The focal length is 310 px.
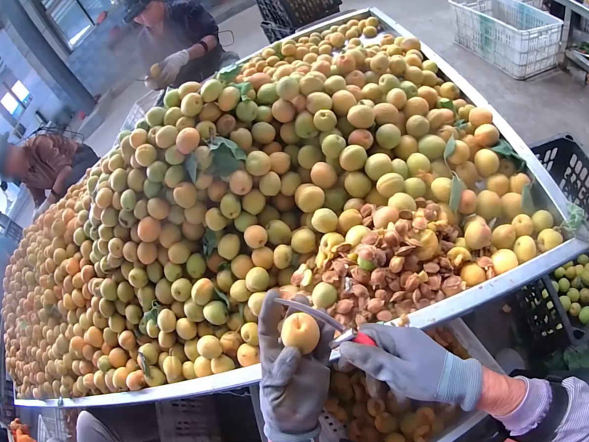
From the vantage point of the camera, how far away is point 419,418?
1.495ft

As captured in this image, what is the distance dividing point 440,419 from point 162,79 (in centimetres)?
134.5

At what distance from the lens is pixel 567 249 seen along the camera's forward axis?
11.47 inches

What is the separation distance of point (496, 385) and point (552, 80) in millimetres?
1623

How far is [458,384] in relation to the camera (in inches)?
8.13

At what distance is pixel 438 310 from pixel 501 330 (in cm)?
49.7

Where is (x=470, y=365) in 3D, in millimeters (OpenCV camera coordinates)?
(153, 132, 218)

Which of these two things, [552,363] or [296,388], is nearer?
[296,388]

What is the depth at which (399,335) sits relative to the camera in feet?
0.827

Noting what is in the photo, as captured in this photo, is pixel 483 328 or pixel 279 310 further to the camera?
pixel 483 328

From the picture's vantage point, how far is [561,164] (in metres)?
0.595

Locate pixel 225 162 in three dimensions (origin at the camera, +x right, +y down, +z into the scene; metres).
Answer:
(-0.122, -0.100, 0.514)

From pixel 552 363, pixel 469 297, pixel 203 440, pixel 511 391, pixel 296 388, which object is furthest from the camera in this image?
pixel 203 440

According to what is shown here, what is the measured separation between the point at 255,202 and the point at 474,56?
1.449 m

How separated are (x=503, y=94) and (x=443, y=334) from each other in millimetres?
1138

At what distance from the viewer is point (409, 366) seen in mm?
226

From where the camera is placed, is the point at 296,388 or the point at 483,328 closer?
the point at 296,388

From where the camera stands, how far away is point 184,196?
493 millimetres

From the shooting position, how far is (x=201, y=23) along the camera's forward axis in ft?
3.570

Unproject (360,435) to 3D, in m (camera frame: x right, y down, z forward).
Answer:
(0.117, 0.458, 0.526)

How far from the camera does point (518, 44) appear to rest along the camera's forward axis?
906mm

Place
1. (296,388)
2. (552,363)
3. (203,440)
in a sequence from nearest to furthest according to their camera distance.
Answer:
(296,388) < (552,363) < (203,440)

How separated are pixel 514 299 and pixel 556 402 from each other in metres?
0.587
